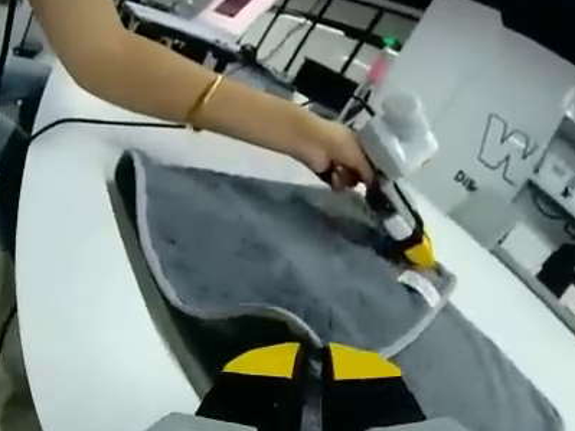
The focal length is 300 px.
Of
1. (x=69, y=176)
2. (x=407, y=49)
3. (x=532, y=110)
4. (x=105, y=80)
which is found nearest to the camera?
(x=69, y=176)

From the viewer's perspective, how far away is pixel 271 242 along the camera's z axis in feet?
0.72

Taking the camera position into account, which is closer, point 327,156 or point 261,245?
point 261,245

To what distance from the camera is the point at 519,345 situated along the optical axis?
0.35 meters

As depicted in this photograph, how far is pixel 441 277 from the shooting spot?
321mm

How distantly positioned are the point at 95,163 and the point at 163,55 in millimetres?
117

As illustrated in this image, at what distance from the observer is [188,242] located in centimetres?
19.3

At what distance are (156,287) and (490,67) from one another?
309.7 centimetres

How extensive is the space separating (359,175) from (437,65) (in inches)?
110.08

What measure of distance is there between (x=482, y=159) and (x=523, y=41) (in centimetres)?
132.1

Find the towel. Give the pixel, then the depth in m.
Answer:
(257, 250), 0.208 m

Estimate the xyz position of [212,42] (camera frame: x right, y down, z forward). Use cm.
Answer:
(-16.9, -37.5, 57.6)

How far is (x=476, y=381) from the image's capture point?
0.21 m

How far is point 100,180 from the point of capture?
213 mm

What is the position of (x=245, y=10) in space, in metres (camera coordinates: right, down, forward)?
(-0.110, -0.503, 0.625)

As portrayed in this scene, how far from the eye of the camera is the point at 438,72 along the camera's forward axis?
2364 mm

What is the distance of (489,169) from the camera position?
2.23 m

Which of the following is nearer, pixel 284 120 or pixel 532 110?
pixel 284 120
